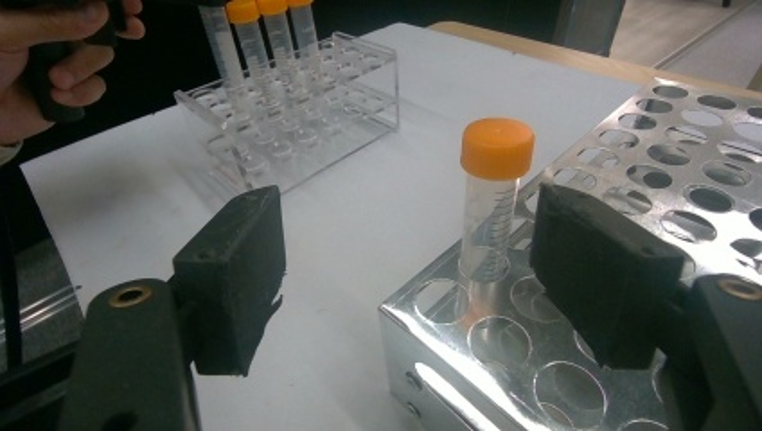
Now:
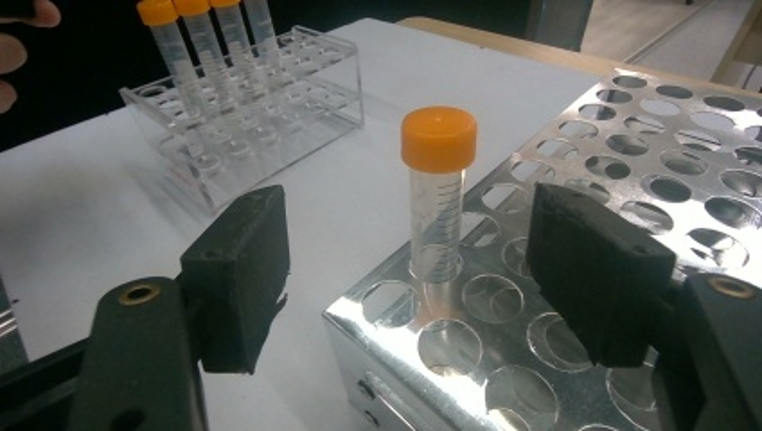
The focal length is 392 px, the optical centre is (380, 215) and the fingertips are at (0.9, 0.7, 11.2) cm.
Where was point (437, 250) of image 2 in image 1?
[486, 252]
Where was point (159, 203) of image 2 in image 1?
[205, 200]
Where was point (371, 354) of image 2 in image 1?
[425, 346]
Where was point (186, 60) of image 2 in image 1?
[235, 64]
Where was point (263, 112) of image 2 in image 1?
[302, 114]
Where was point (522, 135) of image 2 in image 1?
[560, 143]
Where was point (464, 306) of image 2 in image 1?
[512, 305]
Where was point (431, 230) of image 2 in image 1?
[482, 233]
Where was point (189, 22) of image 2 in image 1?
[240, 29]
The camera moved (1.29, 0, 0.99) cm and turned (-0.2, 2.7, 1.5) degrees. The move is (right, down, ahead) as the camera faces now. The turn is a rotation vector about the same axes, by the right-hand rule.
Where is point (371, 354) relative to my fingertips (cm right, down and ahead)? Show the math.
Same point in image 1: (425, 346)
Lens distortion: small
Corrected for the turn = (425, 346) rotated by (0.2, -2.7, -1.5) degrees = (410, 343)
Parallax in x = 410 - 371 = 39 px
Pixels from centre = 410 - 380 = 30 px
Depth = (focal length * move right - pixels from centre * move ahead) / parallax = (392 * 1.29 - 30 * 0.99) / 39 = (505.68 - 29.7) / 39 = 475.98 / 39 = 12.2 cm
Right of the camera = (x - centre x) * depth / focal length = (371 - 380) * 12.2 / 392 = -0.3 cm
Down from the camera = (y - centre y) * depth / focal length = (354 - 215) * 12.2 / 392 = 4.3 cm
Offset = (right, down, depth) - fingertips = (-0.3, 4.3, 12.2) - (0.9, 0.7, 11.2) = (-1.2, 3.6, 1.0) cm
Is that point where the fingertips would close? no
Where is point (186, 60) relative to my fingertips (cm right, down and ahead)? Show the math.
Same point in image 1: (235, 64)
Lens distortion: small, but there's too little parallax to triangulate reliably
Estimated depth ≈ 26.7 cm
Right of the camera ≈ -13.4 cm
Down from the camera ≈ -10.7 cm
Offset = (right, down, depth) - fingertips = (-13.4, -10.7, 26.7) - (0.9, 0.7, 11.2) = (-14.3, -11.4, 15.5) cm
Is that point where the fingertips would close? no
